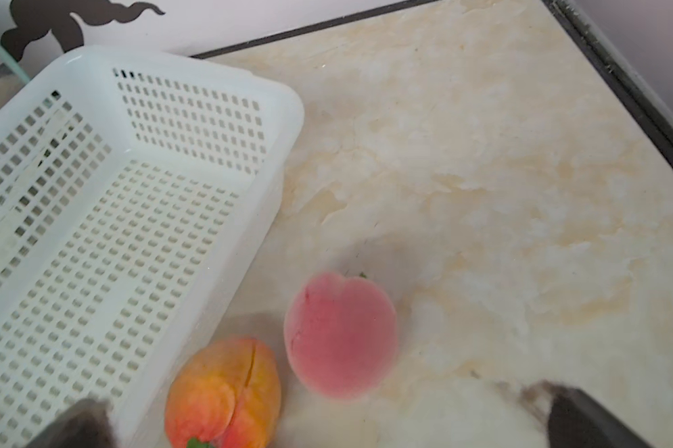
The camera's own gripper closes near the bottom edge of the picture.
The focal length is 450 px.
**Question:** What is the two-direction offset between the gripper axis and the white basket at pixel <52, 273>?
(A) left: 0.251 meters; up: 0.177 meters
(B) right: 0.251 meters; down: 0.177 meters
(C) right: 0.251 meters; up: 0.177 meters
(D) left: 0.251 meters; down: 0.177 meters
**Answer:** (D) left: 0.251 meters; down: 0.177 meters

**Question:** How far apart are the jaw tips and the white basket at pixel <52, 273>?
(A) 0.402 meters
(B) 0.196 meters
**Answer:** (A) 0.402 meters

